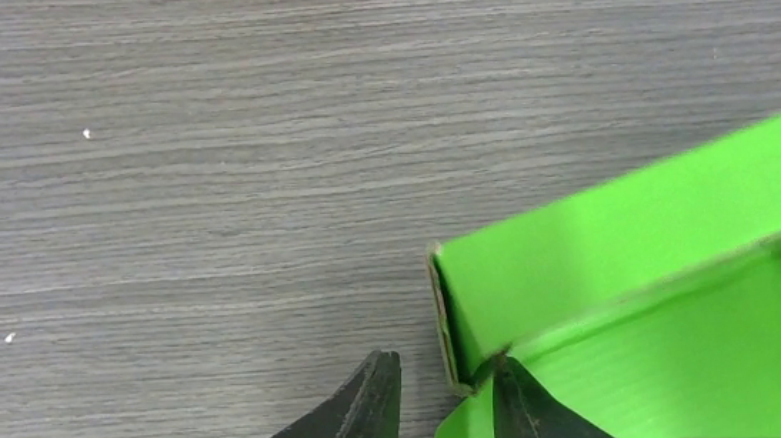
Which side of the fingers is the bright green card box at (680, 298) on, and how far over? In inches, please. Right 3.0 in
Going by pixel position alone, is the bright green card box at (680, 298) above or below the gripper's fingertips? Above
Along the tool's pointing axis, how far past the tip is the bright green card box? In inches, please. About 1.4 in
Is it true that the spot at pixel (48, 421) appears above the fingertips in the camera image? No
